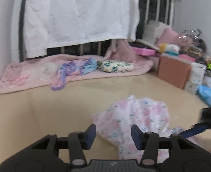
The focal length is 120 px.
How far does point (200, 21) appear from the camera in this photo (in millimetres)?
759

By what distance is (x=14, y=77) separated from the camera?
460mm

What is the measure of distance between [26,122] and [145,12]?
107.6 cm

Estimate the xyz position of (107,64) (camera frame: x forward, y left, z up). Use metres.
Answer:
(0.586, -0.010, 0.108)

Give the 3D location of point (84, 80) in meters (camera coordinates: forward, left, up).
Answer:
(0.515, 0.090, 0.025)

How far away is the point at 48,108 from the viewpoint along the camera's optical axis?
0.995ft

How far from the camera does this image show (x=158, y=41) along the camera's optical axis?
74.3cm

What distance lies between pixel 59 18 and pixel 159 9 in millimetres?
882

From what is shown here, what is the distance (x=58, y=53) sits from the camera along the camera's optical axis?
73.7 cm

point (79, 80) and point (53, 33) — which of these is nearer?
point (79, 80)

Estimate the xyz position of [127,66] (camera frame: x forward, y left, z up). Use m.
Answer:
(0.619, -0.112, 0.103)

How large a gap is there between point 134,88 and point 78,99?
23.0 centimetres

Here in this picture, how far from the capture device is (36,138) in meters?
0.202

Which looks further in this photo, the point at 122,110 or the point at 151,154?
the point at 122,110

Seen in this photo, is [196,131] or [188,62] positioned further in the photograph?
[188,62]

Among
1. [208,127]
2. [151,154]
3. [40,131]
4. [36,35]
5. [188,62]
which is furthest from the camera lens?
[36,35]

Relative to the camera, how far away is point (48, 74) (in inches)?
18.96

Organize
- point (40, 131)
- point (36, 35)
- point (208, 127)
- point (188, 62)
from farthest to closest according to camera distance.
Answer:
point (36, 35)
point (188, 62)
point (40, 131)
point (208, 127)

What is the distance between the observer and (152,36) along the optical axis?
2.580ft

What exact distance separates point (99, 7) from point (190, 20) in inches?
36.59

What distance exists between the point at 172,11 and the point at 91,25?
924 mm

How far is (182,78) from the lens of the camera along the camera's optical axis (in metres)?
0.489

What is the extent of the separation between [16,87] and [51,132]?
0.325m
